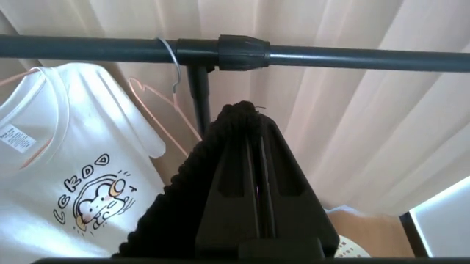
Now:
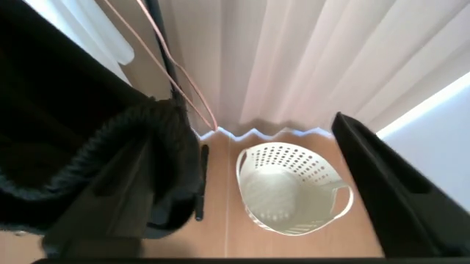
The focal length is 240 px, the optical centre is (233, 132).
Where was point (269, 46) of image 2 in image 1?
[296, 134]
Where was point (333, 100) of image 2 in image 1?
[364, 177]
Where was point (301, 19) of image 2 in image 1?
[329, 112]
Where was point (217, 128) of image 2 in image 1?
hidden
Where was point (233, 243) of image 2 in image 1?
out of view
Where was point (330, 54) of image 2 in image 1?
[358, 139]
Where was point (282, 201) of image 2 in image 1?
out of view
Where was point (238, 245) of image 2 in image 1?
out of view
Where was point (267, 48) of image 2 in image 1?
[295, 135]
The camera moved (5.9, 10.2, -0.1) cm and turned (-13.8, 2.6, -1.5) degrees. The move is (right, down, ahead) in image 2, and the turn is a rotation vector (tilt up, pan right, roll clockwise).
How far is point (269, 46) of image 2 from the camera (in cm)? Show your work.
In image 1: (296, 134)
Lens distortion: small
Corrected for the turn = (296, 134) rotated by (13.8, -2.6, 1.5) degrees = (287, 77)
Parallax in y = 77 - 46 = 31 px
Pixels from centre = 77 - 132 = -55 px
Depth = (focal length × move down - pixels from centre × move ahead) / parallax = (240 × 10.2 - (-55) × (-0.1)) / 31 = (2448 - 5.5) / 31 = 2442.5 / 31 = 78.8 cm
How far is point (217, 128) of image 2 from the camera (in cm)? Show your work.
In image 1: hidden, so can't triangulate
Estimated depth ≈ 134.8 cm
